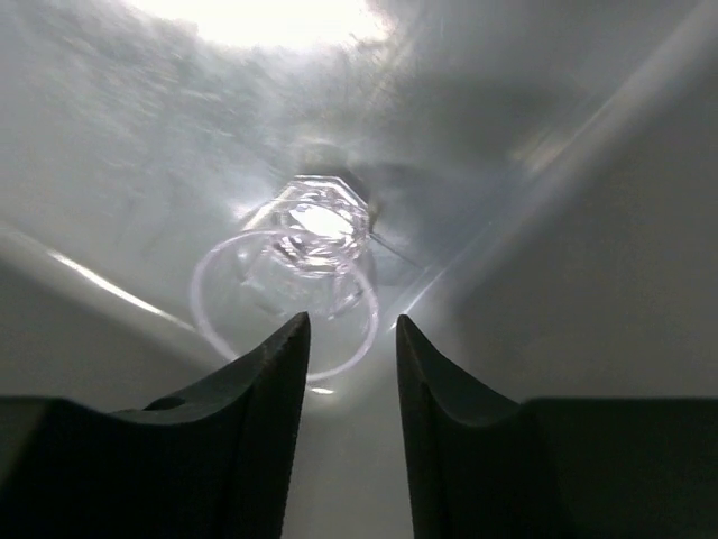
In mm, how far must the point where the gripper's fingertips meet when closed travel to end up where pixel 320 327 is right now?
101

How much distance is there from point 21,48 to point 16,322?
0.12 meters

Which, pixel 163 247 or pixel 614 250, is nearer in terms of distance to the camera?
pixel 614 250

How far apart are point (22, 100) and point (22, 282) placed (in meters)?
0.09

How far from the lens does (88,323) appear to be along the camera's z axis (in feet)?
0.74

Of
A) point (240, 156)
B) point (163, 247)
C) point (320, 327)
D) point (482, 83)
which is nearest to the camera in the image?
point (482, 83)

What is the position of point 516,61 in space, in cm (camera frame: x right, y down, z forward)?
(5.7, -7.9, 16.8)

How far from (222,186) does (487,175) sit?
0.12 metres

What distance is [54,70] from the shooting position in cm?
18.3

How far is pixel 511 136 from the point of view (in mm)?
183

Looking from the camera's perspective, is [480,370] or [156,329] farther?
[156,329]

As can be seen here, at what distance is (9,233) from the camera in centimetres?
22.8

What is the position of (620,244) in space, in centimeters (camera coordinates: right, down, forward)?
(8.6, -0.8, 15.0)

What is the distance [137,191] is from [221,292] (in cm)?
6.6

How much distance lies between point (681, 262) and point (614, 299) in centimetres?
2.2

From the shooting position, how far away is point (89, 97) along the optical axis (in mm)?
188

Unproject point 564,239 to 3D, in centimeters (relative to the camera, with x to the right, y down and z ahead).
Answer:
(7.9, -1.1, 17.6)

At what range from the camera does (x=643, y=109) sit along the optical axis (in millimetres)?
169

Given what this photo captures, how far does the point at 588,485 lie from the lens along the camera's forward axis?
30mm

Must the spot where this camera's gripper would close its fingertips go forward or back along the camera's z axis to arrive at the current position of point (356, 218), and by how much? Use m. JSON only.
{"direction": "forward", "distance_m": 0.060}

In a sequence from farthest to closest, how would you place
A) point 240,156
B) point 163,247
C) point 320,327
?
point 320,327, point 163,247, point 240,156

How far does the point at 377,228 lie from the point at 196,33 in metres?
0.11

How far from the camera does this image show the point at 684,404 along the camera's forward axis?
34mm

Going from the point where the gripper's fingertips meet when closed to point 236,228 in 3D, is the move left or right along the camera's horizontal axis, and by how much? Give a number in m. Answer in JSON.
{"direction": "left", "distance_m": 0.060}

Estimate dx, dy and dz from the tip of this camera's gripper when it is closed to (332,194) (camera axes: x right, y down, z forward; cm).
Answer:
(-1.1, -5.2, 5.4)

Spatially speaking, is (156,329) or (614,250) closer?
(614,250)

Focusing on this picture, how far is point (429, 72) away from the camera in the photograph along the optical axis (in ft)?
0.56
